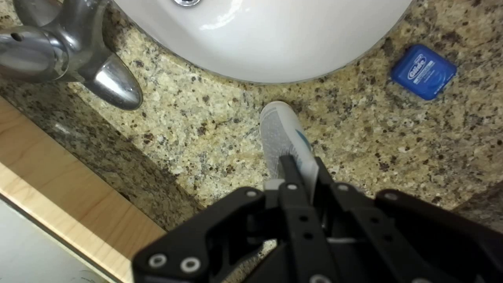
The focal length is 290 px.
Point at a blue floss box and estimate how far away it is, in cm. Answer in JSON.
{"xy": [423, 72], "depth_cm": 28.4}
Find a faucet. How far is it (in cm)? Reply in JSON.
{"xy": [53, 48], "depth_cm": 24.8}
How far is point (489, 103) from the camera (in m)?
0.309
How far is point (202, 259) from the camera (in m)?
0.085
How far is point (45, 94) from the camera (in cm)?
30.3
